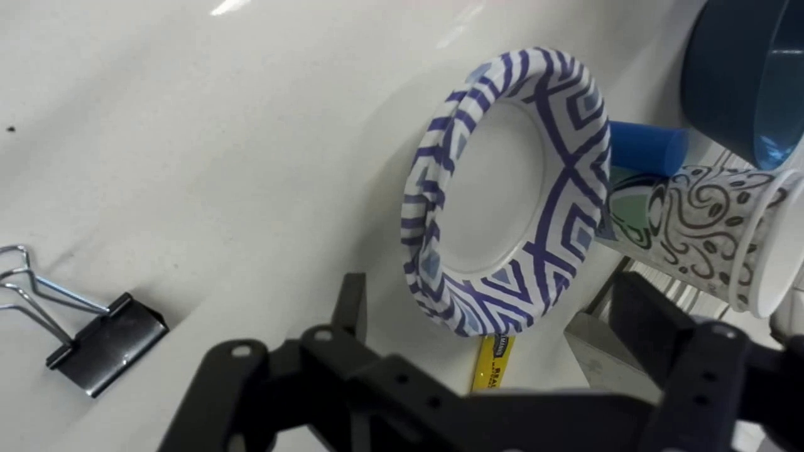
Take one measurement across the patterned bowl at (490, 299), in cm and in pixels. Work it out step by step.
Physical size ≈ 14.7 cm
Opposite edges: (458, 334), (553, 49)
Apparent size = √((553 − 458)² + (334 − 49)²) = 300 px
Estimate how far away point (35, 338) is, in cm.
16.0
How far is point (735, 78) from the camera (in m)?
0.337
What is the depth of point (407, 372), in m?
0.093
